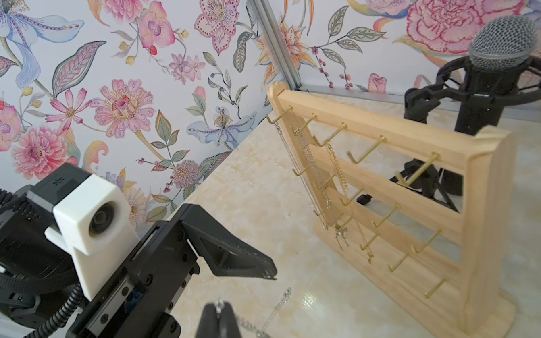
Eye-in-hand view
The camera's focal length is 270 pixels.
**Which of these is closer to the viewer: the spot at pixel (412, 32) or the spot at pixel (216, 133)? Answer in a sentence.**
The spot at pixel (412, 32) is in front.

**Please tell me the depth of the spot at pixel (514, 293) as seen from the camera. (in millimetres) Tell me briefly.**
Around 378 millimeters.

**From this vantage point, how far off is the spot at pixel (507, 186)? (in millimetres) Answer in a sentence.**
It's 211 millimeters away.

